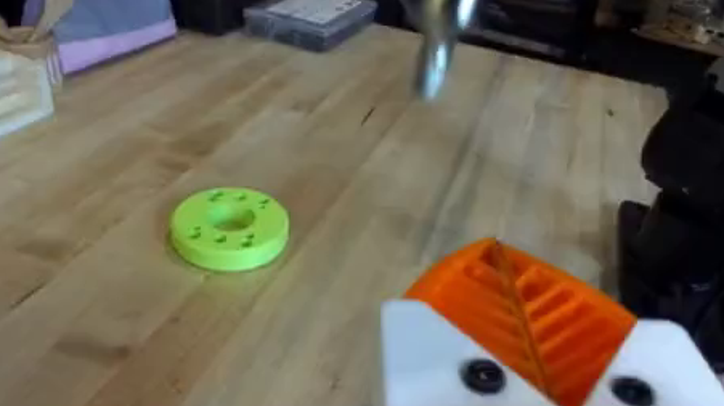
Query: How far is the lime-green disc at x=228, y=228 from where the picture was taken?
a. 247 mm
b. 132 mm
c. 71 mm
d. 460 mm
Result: d
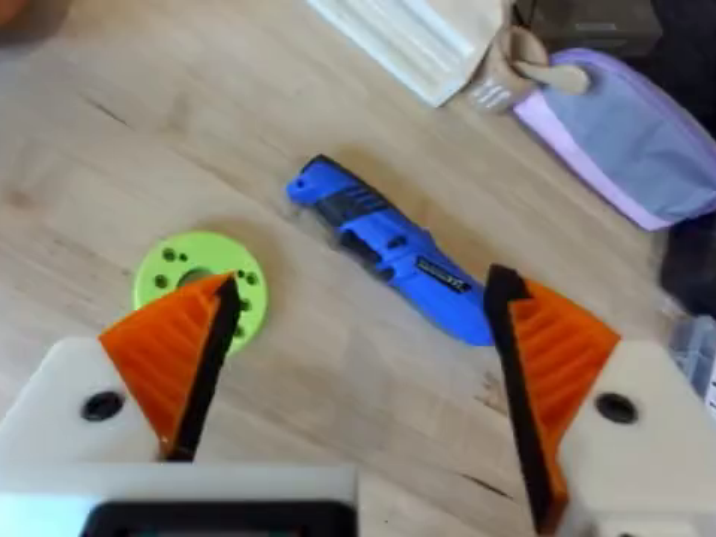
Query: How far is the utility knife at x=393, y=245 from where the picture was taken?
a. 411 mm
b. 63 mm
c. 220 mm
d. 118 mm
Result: a
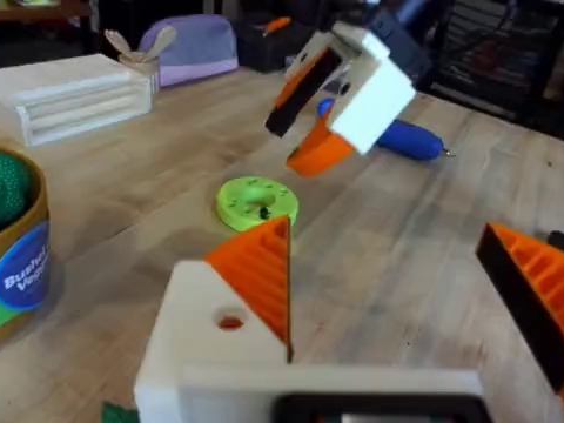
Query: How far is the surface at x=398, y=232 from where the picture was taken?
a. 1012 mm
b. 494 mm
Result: b
